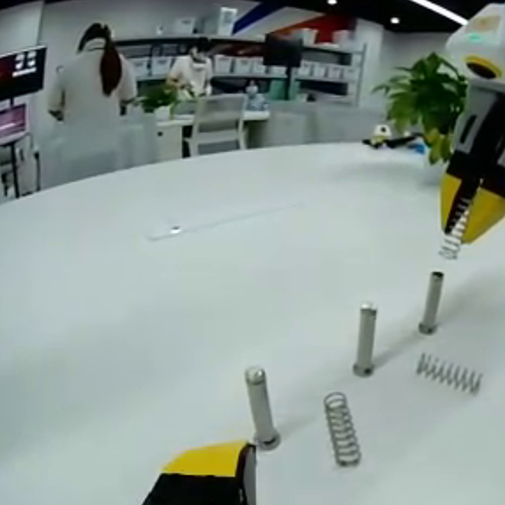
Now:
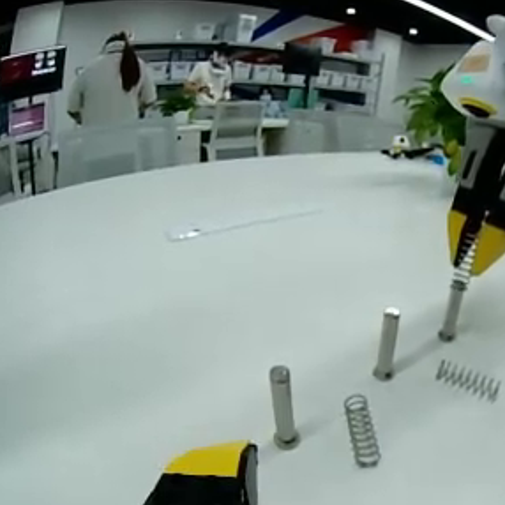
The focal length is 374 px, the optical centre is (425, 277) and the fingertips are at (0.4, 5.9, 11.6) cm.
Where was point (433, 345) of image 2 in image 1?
[413, 338]
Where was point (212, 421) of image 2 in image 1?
[193, 423]
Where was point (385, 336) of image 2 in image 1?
[363, 331]
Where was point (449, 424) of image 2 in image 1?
[431, 420]
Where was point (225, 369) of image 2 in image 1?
[204, 370]
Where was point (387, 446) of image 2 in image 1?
[368, 445]
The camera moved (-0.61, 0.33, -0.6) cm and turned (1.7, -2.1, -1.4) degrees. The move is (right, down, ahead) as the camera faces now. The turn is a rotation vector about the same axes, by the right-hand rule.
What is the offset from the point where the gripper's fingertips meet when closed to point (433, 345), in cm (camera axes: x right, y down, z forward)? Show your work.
Match in image 1: (413, 338)
Lens distortion: small
Without the rotation = (413, 338) rotated by (-1.7, 2.1, 1.4) degrees = (425, 349)
Parallax in x = 425 - 433 = -8 px, too small to triangulate
Depth by eye ~ 33.3 cm
Right of the camera = (x - centre x) * depth / focal length = (433 - 425) * 33.3 / 374 = 0.7 cm
Down from the camera = (y - centre y) * depth / focal length = (345 - 277) * 33.3 / 374 = 6.1 cm
From the fingertips = (right, down, depth) - fingertips = (0.7, 6.1, 33.3) - (0.4, 5.9, 11.6) = (0.3, 0.2, 21.7) cm
Is that point where the fingertips would close? no
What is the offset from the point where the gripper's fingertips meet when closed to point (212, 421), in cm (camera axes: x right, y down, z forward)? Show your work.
Match in image 1: (193, 423)
Lens distortion: too large to triangulate
Depth by eye ~ 20.6 cm
Right of the camera ~ -14.1 cm
Down from the camera ~ 9.5 cm
From the fingertips = (right, down, depth) - fingertips = (-14.1, 9.5, 20.6) - (0.4, 5.9, 11.6) = (-14.5, 3.6, 9.0) cm
Is that point where the fingertips would close? no
